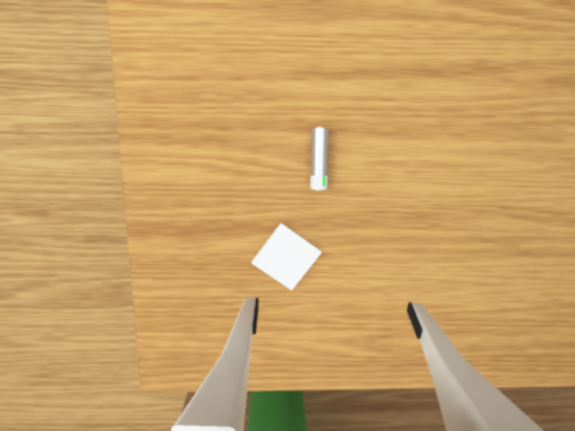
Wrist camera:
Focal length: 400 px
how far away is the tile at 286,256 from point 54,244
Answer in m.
About 1.005 metres

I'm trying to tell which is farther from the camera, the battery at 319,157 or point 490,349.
Point 490,349

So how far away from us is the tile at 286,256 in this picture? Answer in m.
About 0.456 metres

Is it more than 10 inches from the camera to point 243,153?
Yes

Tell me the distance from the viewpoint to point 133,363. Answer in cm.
About 128.3 centimetres

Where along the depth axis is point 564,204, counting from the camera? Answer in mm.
About 459 millimetres

